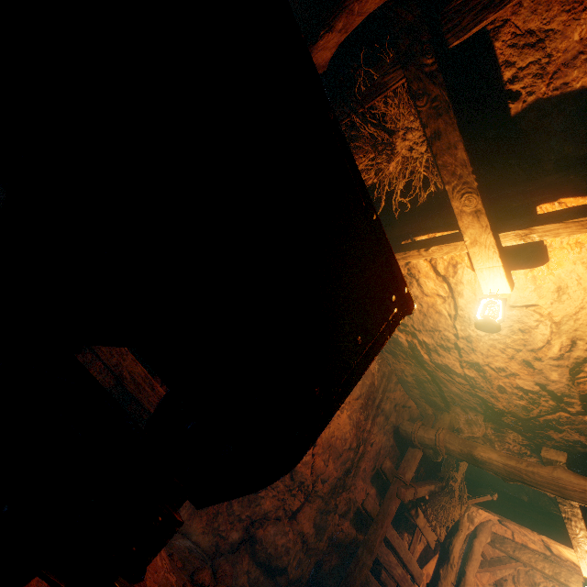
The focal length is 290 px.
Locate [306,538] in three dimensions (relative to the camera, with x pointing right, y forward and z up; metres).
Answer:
(0.21, 4.71, -3.94)

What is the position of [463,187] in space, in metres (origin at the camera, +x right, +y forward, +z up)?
(1.68, 2.90, 1.05)

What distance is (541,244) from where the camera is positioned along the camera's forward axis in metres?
3.19

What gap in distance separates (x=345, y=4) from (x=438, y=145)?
1407 millimetres

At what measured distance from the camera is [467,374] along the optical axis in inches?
188

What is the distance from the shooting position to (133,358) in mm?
3031

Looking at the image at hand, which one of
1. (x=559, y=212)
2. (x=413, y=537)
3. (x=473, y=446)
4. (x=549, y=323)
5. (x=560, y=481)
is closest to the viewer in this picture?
(x=559, y=212)

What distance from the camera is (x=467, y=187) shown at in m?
2.88

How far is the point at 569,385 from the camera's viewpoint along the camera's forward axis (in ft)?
12.4

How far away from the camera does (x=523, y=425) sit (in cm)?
458

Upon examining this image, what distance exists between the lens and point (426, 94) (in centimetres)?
265

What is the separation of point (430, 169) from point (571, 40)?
135 cm

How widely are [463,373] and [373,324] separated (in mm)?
4750

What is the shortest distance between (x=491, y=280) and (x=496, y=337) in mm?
1274

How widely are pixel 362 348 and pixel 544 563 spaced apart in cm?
949

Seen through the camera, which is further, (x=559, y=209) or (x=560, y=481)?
(x=560, y=481)

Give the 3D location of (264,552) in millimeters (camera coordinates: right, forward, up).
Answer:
(-420, 4270, -3769)

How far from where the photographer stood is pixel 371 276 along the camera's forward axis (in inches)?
38.8

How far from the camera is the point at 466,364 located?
467 centimetres

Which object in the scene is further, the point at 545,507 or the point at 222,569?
the point at 545,507

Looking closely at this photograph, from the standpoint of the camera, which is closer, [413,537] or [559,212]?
[559,212]

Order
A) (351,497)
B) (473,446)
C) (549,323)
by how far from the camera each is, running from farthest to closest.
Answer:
(351,497), (473,446), (549,323)

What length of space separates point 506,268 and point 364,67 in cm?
266
